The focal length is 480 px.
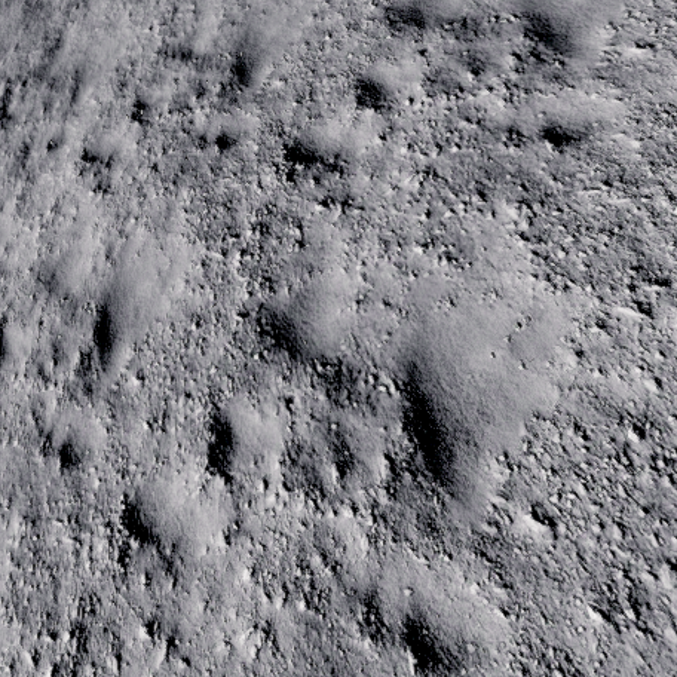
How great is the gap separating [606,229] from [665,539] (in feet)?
7.19

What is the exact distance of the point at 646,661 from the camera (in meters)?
2.61

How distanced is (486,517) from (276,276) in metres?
2.97

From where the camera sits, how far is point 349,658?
3319 mm

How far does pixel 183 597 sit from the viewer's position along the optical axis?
13.3 feet

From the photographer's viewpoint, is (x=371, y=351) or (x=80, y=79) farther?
(x=80, y=79)

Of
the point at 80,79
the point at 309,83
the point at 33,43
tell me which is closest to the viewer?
the point at 309,83

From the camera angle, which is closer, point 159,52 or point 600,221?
point 600,221

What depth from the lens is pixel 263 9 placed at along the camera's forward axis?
6.98 meters

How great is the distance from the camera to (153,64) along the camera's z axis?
7835mm

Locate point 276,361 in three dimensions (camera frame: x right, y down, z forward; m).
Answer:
(-0.56, 0.20, 4.50)

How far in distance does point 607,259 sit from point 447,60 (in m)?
2.96

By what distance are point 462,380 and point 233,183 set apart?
3779 millimetres

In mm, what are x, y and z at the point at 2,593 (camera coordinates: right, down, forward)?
(-3268, 2474, 4985)

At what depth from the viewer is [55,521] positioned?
16.4 feet

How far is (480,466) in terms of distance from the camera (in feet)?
11.0

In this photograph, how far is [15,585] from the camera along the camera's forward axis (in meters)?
4.94

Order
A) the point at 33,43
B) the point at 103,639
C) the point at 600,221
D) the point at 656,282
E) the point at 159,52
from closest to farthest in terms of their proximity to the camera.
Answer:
the point at 656,282 → the point at 600,221 → the point at 103,639 → the point at 159,52 → the point at 33,43

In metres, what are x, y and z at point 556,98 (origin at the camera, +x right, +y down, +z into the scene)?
(2.01, -2.22, 4.17)

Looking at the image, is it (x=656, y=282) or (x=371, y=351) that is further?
(x=371, y=351)

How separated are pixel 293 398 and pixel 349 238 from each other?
5.40ft

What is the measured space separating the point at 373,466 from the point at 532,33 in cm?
450

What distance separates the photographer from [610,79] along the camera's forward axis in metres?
3.98
